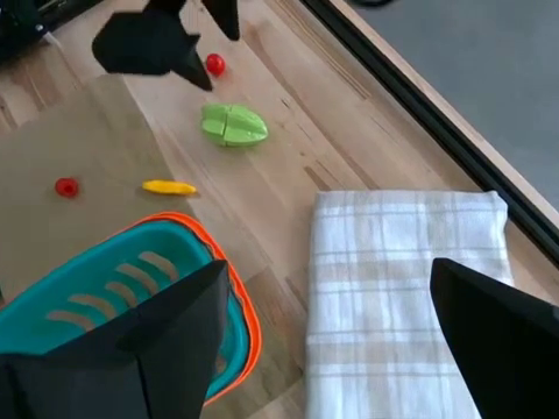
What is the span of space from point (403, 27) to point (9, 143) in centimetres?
154.3

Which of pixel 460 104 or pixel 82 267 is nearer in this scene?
pixel 82 267

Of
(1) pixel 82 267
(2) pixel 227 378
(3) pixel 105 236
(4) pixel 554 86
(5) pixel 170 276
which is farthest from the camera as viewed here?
(4) pixel 554 86

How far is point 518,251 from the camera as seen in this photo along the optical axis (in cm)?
37.6

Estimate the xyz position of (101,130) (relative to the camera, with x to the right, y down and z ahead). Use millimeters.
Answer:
(-230, -102, 502)

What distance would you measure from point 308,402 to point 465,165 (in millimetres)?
297

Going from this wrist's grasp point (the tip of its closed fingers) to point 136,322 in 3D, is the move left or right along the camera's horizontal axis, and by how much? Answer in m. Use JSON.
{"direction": "left", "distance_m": 0.042}

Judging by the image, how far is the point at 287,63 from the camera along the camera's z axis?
0.50 meters

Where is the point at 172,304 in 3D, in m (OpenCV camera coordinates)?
(-0.021, 0.019, 0.077)

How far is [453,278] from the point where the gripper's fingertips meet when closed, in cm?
3.2

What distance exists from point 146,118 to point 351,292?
34.1 cm

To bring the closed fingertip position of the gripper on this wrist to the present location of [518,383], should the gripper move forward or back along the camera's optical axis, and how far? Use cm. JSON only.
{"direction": "back", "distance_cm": 4.0}

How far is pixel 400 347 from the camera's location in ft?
1.14

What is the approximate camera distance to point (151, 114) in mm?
501

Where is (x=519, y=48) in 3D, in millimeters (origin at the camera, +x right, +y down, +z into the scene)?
(972, -652, 1469)

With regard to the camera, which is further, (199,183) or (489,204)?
(199,183)

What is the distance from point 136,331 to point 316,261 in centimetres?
32.6

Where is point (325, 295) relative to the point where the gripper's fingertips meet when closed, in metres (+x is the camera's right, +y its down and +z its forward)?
(0.030, 0.066, 0.264)

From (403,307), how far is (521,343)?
0.31m

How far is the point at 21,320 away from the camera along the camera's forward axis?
35.0 cm

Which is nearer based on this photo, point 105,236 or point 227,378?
point 227,378

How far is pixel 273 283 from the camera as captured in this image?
1.342ft

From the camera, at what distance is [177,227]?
1.135ft

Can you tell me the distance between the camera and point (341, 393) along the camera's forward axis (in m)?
0.34

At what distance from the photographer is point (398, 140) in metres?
0.44

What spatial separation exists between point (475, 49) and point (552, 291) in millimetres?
1453

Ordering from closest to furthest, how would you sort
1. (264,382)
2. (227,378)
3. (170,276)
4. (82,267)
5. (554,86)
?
(227,378) < (82,267) < (264,382) < (170,276) < (554,86)
